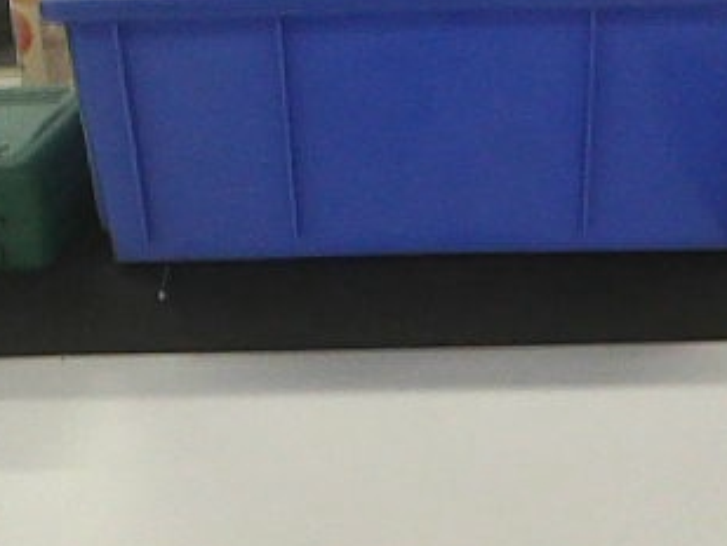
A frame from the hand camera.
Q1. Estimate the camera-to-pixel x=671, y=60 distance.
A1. about 0.710 meters

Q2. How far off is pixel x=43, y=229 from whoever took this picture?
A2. about 0.779 meters

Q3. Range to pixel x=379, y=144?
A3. about 0.746 meters

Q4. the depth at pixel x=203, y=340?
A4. about 0.747 meters

